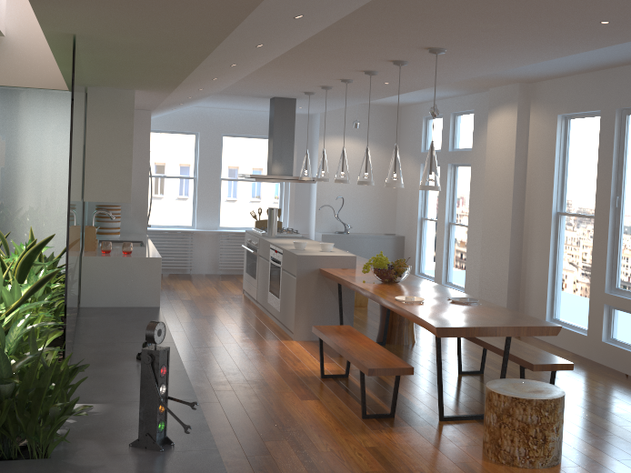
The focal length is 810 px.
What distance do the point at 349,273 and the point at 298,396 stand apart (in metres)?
1.86

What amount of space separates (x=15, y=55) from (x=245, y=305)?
3934 millimetres

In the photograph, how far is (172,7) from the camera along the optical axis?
129 inches

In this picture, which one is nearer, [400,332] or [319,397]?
[319,397]

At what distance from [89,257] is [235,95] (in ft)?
11.5

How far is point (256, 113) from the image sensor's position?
40.8 ft

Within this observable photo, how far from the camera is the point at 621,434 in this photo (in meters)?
5.29

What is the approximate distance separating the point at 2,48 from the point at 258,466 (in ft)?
15.5

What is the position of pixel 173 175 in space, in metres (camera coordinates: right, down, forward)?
(-2.16, -0.94, 12.32)

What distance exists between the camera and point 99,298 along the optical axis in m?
7.10

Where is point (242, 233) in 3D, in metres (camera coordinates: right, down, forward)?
(-1.13, -0.05, 12.54)

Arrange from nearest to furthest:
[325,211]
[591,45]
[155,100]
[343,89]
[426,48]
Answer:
[591,45], [426,48], [155,100], [343,89], [325,211]

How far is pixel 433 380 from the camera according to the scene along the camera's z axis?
6.50 m

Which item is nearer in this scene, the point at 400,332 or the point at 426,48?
the point at 426,48

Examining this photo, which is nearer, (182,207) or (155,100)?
(155,100)

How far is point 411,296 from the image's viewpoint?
6042 mm

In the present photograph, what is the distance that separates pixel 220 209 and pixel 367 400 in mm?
7082

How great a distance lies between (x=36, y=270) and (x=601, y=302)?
4.88m

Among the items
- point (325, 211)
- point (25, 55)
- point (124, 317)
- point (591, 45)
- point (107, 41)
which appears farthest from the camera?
point (325, 211)

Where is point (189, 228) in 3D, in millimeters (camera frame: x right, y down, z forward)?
(-1925, -121, 12429)

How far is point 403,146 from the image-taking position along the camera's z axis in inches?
486

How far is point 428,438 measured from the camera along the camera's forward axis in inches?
199

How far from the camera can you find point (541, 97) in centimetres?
843
